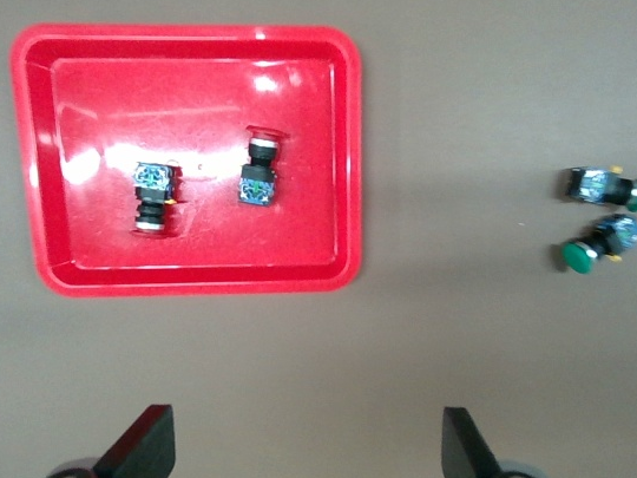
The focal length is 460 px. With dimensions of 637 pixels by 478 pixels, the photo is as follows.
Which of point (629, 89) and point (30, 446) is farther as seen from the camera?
point (30, 446)

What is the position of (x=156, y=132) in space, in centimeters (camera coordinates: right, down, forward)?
(-16.8, -11.0, 48.8)

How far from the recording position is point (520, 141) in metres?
0.500

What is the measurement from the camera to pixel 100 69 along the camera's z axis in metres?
0.478

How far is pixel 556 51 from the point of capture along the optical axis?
489 mm

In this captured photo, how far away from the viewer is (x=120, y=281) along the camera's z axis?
48.7 cm

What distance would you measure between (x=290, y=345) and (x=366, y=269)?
0.402 feet

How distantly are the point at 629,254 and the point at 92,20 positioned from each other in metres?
0.638

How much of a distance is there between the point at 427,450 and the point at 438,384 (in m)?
0.088

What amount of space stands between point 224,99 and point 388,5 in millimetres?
195

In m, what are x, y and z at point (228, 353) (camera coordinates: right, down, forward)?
(-0.103, 0.131, 0.521)

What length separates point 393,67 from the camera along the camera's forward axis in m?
0.487

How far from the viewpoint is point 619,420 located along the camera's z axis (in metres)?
0.548

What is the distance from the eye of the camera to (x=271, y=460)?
54.0 centimetres

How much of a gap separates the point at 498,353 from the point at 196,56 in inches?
18.51

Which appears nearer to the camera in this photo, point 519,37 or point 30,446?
point 519,37

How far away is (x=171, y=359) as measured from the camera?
20.47 inches

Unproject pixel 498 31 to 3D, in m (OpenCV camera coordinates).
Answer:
(0.191, -0.220, 0.485)

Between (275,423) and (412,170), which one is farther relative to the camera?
(275,423)

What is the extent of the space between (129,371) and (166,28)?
36.5 centimetres

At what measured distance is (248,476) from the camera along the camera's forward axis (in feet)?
1.777
